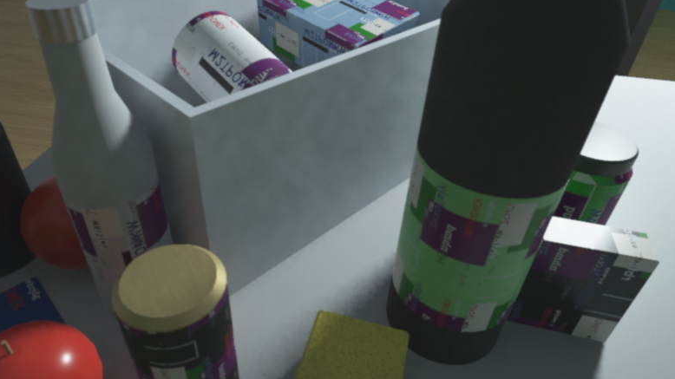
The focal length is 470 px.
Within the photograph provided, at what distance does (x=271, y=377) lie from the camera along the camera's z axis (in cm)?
32.6

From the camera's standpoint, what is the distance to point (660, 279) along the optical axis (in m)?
0.425

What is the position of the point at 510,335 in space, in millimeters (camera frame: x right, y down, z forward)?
(133, 112, 368)

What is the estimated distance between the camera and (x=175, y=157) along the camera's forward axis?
0.308 meters

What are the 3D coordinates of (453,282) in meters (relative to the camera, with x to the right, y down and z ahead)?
(0.071, 0.057, 0.294)

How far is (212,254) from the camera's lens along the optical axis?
23.6cm

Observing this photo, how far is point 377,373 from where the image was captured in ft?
0.961

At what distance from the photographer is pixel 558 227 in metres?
0.335

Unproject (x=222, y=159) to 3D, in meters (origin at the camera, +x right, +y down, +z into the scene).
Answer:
(-0.075, -0.020, 0.302)

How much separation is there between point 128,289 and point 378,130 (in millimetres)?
273

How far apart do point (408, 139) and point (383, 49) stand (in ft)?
0.409

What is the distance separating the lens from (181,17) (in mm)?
504

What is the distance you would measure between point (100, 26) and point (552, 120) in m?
0.420

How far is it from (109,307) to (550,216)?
31.0 cm

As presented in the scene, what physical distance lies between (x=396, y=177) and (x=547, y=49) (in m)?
0.304

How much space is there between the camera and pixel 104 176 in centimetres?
27.0

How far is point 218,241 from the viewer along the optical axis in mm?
337

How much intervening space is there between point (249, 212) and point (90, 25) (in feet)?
0.534
